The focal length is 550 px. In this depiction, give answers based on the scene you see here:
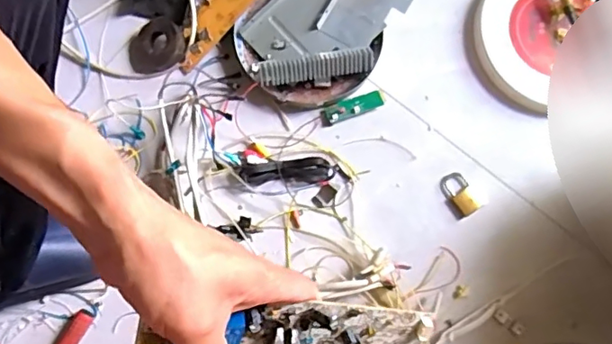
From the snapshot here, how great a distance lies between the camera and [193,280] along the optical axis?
288 millimetres

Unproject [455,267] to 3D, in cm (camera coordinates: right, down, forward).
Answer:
(19.5, 12.5, 72.6)

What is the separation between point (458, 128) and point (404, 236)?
0.172 metres

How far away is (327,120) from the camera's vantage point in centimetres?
75.3

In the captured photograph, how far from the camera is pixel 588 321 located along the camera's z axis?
724mm

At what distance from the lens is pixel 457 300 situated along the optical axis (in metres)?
0.715

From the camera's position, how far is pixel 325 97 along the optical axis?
29.98 inches

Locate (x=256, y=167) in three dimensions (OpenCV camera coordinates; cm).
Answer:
(-6.6, -0.5, 72.0)

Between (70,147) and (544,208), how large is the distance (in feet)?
2.110

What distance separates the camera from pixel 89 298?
69.3 centimetres

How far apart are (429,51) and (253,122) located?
0.884ft

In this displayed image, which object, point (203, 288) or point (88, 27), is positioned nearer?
point (203, 288)

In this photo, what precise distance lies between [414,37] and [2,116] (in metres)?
0.612

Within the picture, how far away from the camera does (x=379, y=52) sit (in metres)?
0.759

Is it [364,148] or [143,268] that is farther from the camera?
[364,148]

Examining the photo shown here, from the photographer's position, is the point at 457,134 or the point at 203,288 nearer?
the point at 203,288

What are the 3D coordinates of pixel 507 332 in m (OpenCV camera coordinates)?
(0.258, 0.207, 0.717)

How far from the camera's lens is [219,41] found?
2.464 feet

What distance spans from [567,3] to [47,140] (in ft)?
2.370

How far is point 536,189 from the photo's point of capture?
29.64 inches

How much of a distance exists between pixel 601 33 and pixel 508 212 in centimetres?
28.5
